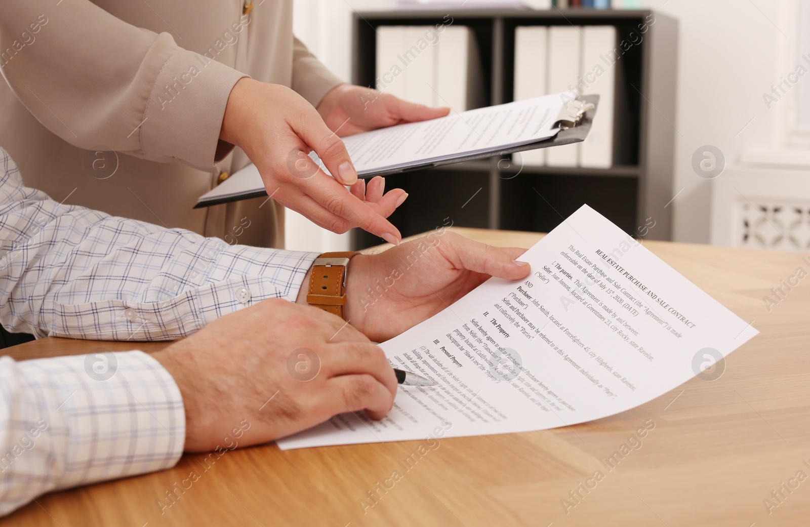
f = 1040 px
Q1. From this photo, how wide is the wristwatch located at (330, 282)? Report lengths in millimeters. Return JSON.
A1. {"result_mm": 23}

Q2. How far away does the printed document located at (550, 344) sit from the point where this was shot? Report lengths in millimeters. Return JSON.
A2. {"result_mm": 565}

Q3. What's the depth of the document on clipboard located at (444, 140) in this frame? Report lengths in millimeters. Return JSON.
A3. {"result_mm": 699}

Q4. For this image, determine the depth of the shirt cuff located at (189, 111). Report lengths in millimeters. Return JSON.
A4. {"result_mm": 659}

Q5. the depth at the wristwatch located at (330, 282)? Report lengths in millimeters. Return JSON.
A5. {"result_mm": 663}

